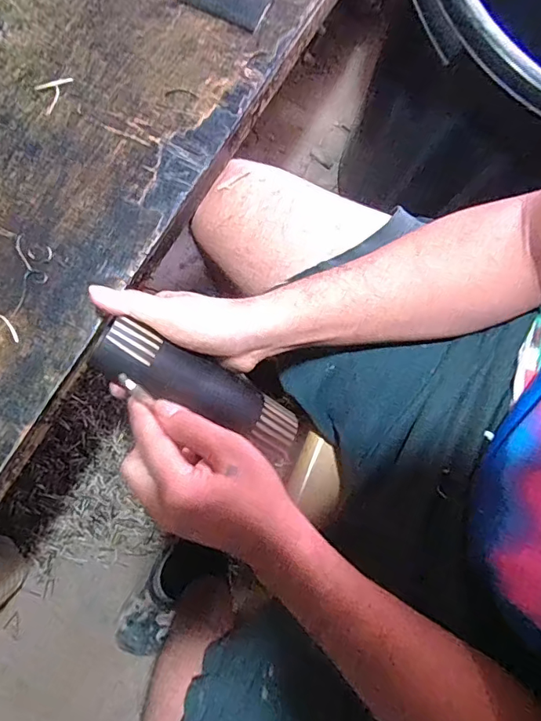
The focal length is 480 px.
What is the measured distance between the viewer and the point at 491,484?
0.366m

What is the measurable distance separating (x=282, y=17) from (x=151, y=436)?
0.399 meters

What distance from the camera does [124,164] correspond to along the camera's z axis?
0.400 meters

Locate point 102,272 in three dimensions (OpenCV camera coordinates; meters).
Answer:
(-0.142, -0.074, 0.382)

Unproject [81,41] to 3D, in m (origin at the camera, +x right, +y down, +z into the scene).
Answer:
(-0.175, -0.295, 0.413)

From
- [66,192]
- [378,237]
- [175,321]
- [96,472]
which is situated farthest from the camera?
[96,472]

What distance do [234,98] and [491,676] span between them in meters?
0.476

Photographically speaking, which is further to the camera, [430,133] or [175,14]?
[430,133]

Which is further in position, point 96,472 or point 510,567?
point 96,472

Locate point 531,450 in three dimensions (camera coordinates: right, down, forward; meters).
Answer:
(0.177, 0.060, 0.351)

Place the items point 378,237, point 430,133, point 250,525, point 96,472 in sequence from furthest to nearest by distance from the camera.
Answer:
point 96,472 > point 430,133 > point 378,237 > point 250,525

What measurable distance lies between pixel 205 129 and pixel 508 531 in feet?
1.273

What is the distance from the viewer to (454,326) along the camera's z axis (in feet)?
1.298

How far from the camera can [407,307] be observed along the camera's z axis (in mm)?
378

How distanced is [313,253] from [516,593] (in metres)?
0.287

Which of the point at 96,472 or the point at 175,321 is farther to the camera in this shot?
the point at 96,472

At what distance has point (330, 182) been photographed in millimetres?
978

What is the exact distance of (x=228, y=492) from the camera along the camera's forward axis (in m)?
0.304

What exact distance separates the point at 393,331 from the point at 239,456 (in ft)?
0.534

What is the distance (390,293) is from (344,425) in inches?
5.54

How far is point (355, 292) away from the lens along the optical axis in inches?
14.70

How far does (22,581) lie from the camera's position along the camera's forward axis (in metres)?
0.778

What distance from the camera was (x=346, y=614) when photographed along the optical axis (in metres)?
0.315
